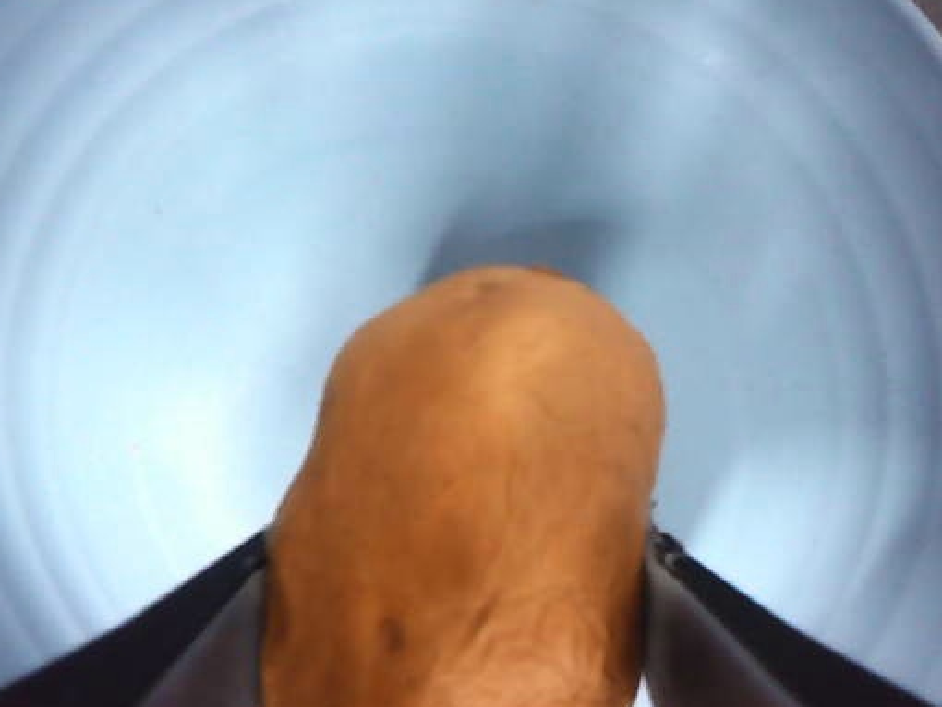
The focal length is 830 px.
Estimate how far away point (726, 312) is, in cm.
14.4
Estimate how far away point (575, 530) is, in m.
0.102
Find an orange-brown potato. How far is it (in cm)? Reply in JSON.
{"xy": [462, 525], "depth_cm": 9.9}
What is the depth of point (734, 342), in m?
0.145
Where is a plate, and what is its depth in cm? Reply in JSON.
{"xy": [154, 168], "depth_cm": 14.1}
